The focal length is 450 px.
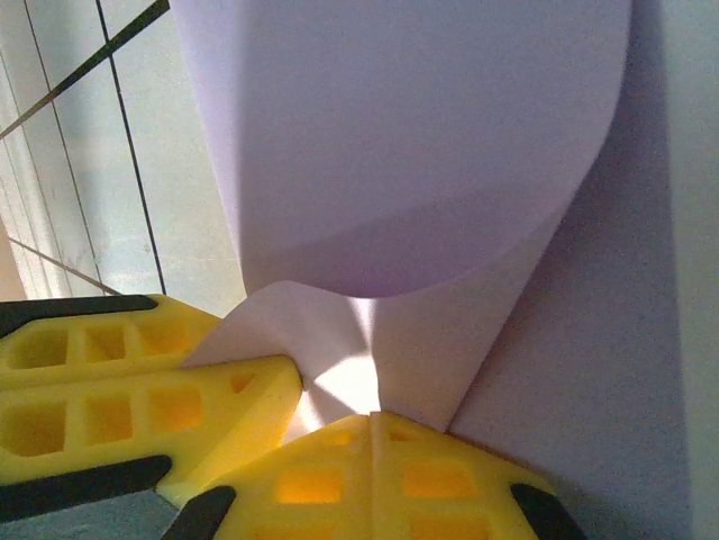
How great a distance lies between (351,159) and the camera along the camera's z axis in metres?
0.079

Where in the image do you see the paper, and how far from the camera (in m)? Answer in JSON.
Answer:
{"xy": [406, 146], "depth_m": 0.069}

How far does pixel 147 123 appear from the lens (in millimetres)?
142

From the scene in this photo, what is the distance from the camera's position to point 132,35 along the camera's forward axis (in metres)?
0.133

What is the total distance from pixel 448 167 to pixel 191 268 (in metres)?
0.108

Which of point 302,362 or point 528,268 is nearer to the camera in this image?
point 528,268

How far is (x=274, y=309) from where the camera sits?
0.328ft

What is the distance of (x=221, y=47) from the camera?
0.099m

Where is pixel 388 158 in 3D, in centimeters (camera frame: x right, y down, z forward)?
(0.5, -1.9, 7.2)

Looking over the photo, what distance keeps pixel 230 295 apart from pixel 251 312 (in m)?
0.033

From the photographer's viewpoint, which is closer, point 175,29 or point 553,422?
point 553,422

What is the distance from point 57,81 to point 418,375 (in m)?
0.223

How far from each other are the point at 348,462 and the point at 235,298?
7.2cm

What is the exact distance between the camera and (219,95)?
4.14 inches

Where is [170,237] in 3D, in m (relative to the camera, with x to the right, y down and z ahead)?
(-0.066, -0.013, 0.154)

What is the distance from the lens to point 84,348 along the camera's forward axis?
9.6 centimetres

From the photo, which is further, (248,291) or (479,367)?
(248,291)

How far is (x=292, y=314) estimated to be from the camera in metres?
0.099
